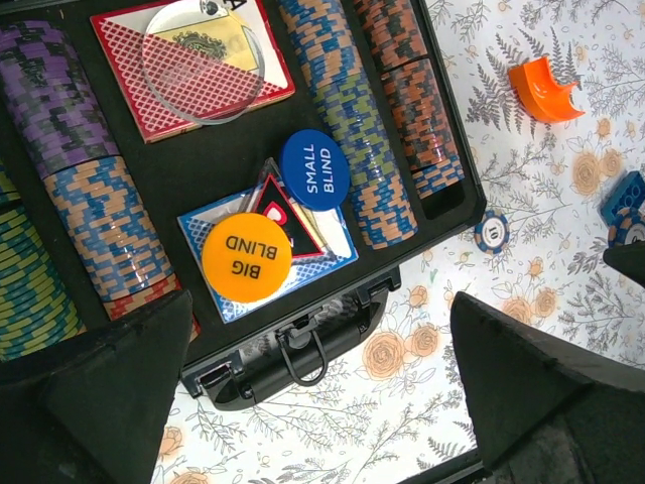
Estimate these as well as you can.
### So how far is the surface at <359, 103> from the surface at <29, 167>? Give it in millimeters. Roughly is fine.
179 millimeters

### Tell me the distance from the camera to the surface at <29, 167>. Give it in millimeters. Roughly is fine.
211 millimeters

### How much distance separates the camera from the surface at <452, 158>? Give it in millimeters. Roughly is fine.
293 millimeters

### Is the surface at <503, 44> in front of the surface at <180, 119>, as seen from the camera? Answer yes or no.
No

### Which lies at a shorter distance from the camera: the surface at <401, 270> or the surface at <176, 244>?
The surface at <176, 244>

